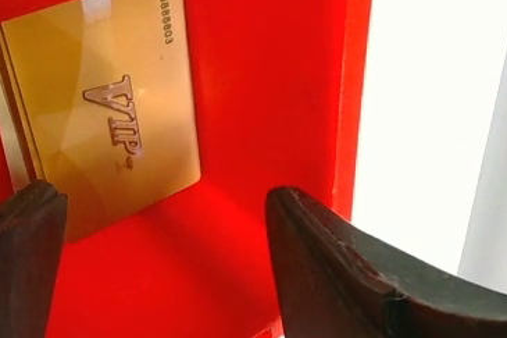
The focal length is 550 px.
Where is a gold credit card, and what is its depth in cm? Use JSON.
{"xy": [89, 71], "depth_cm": 15.8}
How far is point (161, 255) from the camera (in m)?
0.173
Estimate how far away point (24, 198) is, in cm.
12.4
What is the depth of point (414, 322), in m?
0.060
